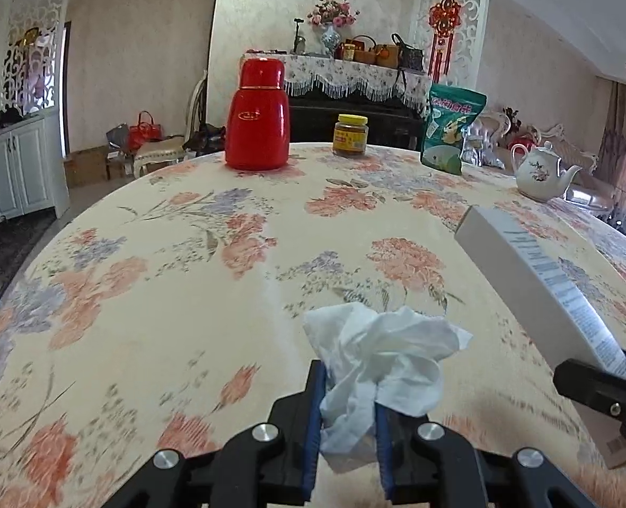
Q: If I'm looking through this camera, how far away is the crumpled white tissue @ (385, 360)?
A: The crumpled white tissue @ (385, 360) appears at a camera distance of 9.4 cm.
Q: Who is nearer to the camera, the yellow-lidded jar @ (350, 135) or the red thermos @ (257, 117)?
A: When the yellow-lidded jar @ (350, 135) and the red thermos @ (257, 117) are compared by distance to the camera, the closer is the red thermos.
Q: distance from camera to the white teapot @ (543, 169)?
A: The white teapot @ (543, 169) is at a depth of 68.0 cm.
Q: Which one is closer to the lens, the green snack bag @ (452, 127) or pixel (380, 181), in this image?
A: Of the green snack bag @ (452, 127) and pixel (380, 181), the shallower in depth is pixel (380, 181).
Q: What's the front-to-back distance from pixel (240, 114) to pixel (451, 55), relative to the camera?
A: Behind pixel (240, 114), at a greater camera distance, sits pixel (451, 55), by 153.8 cm.
Q: Find which of pixel (225, 330) and pixel (548, 435) lies farther from the camera.
A: Checking pixel (225, 330) against pixel (548, 435), the farther from the camera turns out to be pixel (225, 330).
